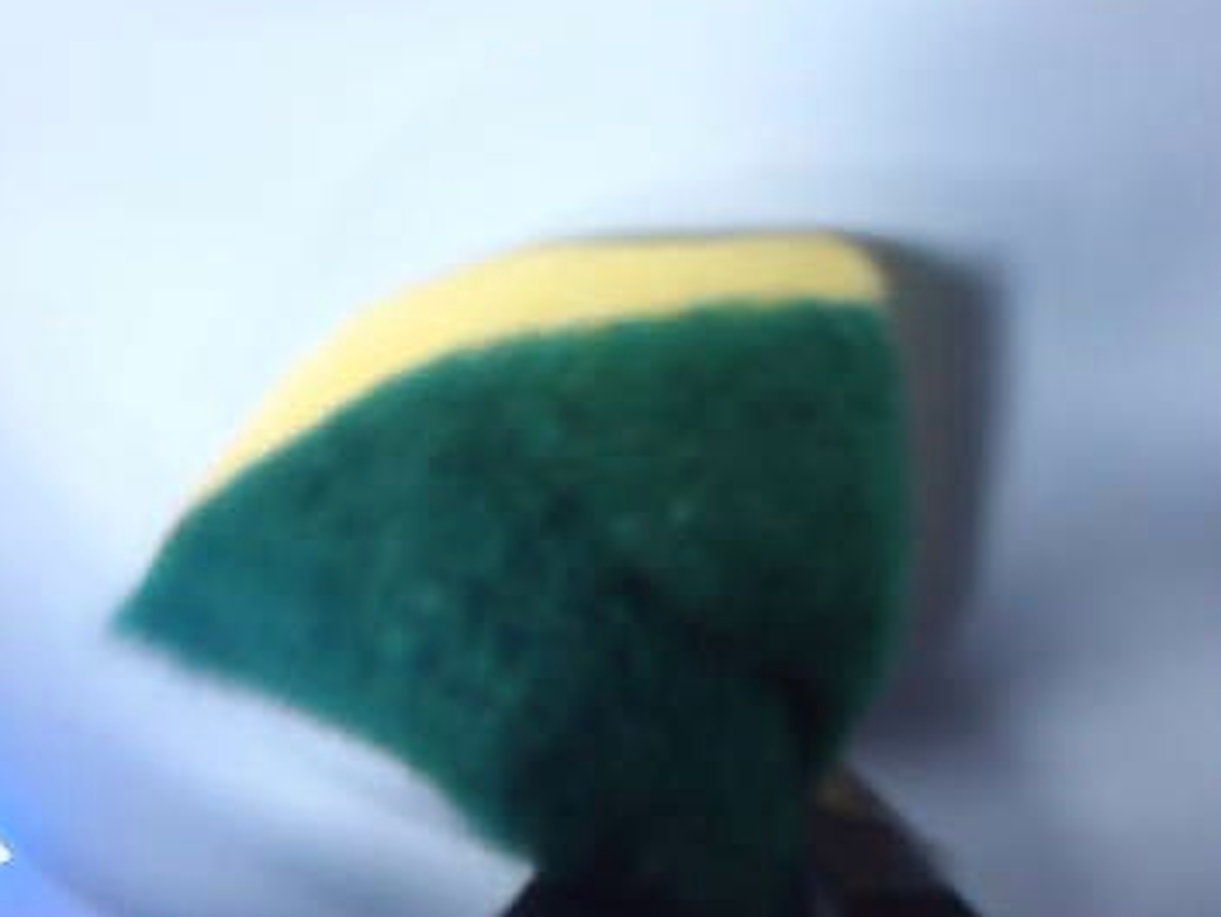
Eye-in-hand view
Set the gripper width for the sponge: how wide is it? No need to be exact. Roughly 5 cm.
